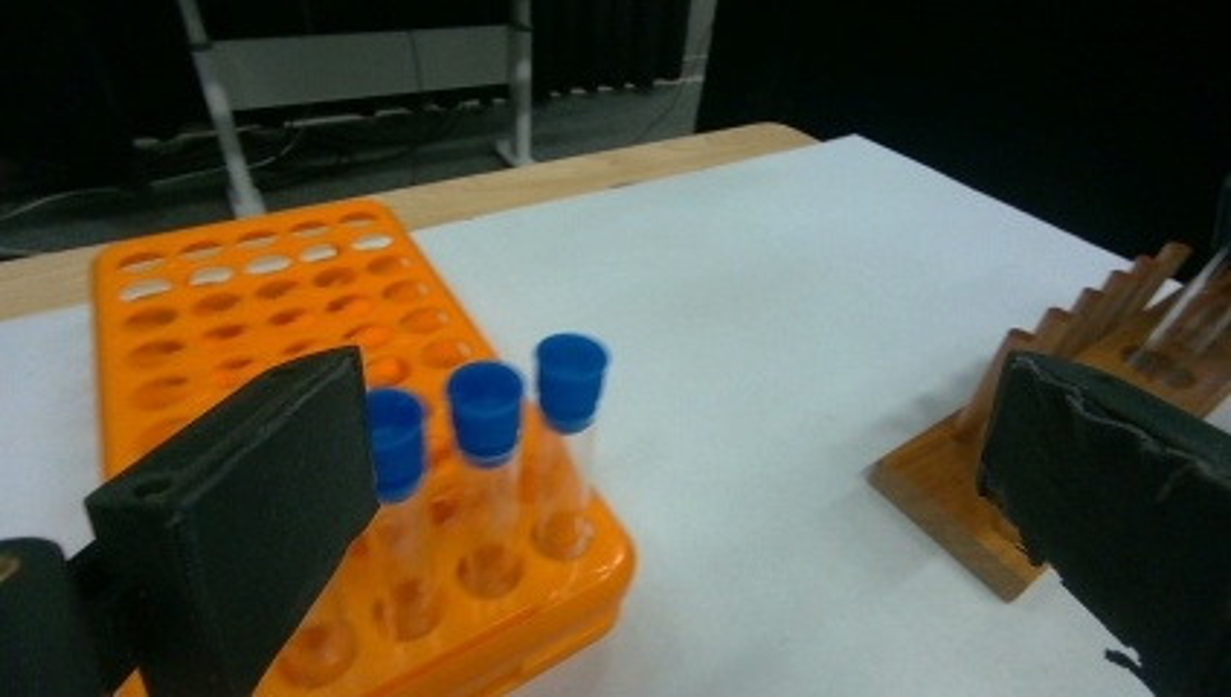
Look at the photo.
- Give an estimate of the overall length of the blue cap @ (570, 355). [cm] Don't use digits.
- Two centimetres
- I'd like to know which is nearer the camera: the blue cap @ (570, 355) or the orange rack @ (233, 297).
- The blue cap
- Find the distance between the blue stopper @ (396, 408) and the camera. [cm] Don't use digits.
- Twelve centimetres
